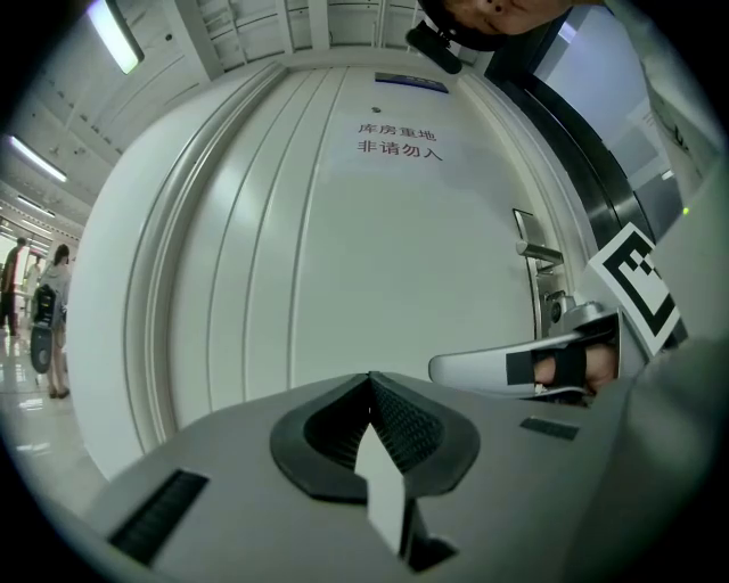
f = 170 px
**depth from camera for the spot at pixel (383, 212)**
26.7 centimetres or so.

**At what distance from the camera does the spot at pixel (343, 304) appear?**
Depth: 23.6 centimetres.

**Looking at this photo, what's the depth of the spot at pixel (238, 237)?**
I'd say 25.1 centimetres.

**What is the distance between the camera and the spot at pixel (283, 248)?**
25.0 centimetres or so.

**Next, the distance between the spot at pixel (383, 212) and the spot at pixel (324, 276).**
Roughly 14.2 centimetres.

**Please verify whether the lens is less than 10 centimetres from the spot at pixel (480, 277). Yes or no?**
no

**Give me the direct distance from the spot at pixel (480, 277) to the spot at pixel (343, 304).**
Roughly 22.4 centimetres.

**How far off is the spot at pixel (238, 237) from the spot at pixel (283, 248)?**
Just about 9.3 centimetres.

